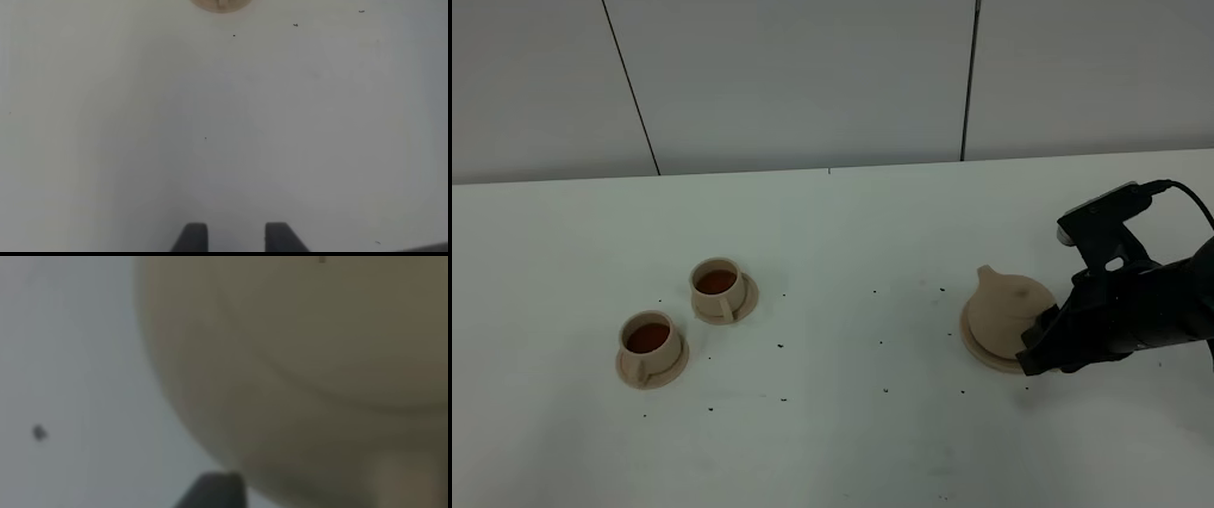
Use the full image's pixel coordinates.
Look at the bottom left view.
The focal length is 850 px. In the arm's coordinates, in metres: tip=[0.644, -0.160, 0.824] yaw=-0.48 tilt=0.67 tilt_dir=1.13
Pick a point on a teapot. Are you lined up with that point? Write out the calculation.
Teapot: pixel (406, 273)
Going straight down, the gripper lands at: (356, 506)
Gap right in the picture ≈ 0.010 m
Gap up in the picture ≈ 0.042 m
Picture right, in the arm's axes = (cos(yaw), sin(yaw)) = (cos(-0.48), sin(-0.48)) = (0.887, -0.462)
Picture up, in the arm's axes = (-sin(yaw), cos(yaw)) = (0.462, 0.887)
Move = gap right * picture right + gap up * picture up = 0.010 * (0.887, -0.462) + 0.042 * (0.462, 0.887) = (0.028, 0.033) m
Target = tip + move = (0.644, -0.160) + (0.028, 0.033) = (0.672, -0.127) m
Length of the move = sqrt(0.028^2 + 0.033^2) = 0.043 m
Lined up (within 0.02 m)? 0.043 >= 0.02, so no
